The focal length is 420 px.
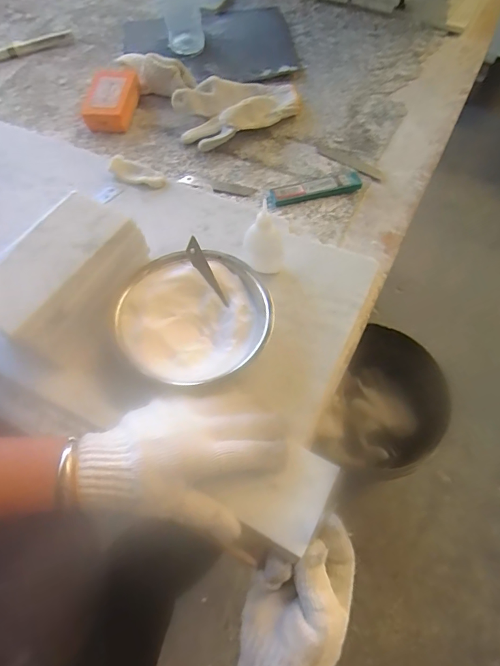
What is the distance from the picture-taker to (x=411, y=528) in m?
1.053

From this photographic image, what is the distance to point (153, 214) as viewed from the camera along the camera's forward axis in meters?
0.522

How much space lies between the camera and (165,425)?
337 millimetres

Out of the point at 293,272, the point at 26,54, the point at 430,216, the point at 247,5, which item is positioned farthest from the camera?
the point at 430,216

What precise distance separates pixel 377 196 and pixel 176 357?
1.112ft

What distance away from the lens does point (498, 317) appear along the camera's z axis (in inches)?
54.24

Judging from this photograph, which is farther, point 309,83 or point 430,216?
point 430,216

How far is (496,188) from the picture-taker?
1625 millimetres

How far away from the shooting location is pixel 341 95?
639 millimetres

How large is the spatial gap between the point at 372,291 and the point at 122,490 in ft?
1.045

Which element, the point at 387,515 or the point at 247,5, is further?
the point at 387,515

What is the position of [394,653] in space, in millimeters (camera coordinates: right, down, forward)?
(348, 771, 1010)

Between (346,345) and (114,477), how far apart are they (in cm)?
25.1

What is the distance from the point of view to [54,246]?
39.4cm

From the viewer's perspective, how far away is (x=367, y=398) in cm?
100.9

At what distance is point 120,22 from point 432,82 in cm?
54.7

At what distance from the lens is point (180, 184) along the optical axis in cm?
54.8

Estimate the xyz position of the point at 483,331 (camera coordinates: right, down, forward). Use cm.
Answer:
(74.9, -0.5, 134.8)

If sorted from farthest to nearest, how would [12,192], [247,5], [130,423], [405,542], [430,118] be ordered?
[405,542]
[247,5]
[430,118]
[12,192]
[130,423]

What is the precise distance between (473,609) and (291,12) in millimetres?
1344

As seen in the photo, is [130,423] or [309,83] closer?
[130,423]

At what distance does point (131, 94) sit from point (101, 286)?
366 millimetres

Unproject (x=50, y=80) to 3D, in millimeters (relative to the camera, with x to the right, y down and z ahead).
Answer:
(-315, -399, 664)
